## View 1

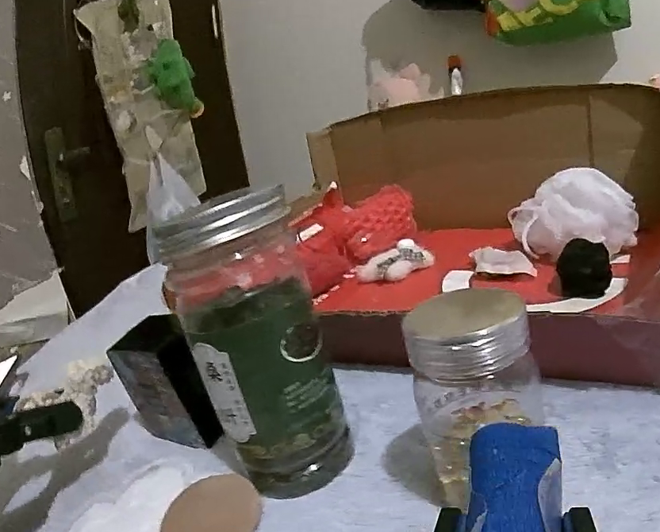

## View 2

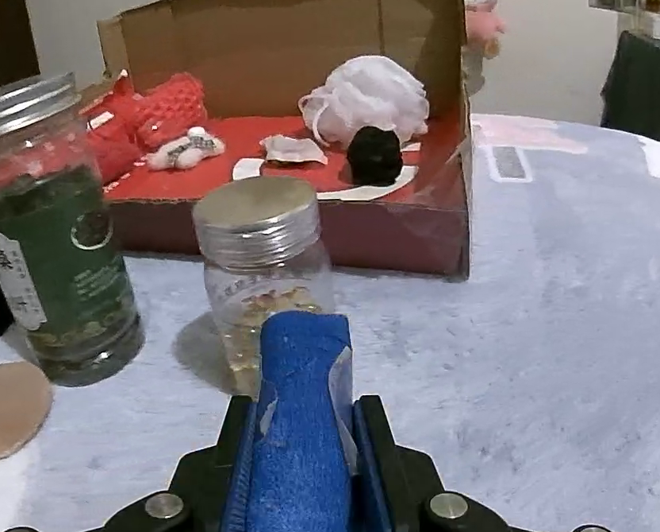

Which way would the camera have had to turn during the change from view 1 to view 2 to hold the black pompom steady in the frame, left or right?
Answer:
Left
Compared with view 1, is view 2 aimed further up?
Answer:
No
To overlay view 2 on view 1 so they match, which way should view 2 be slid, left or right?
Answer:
Right
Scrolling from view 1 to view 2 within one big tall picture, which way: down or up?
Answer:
Down
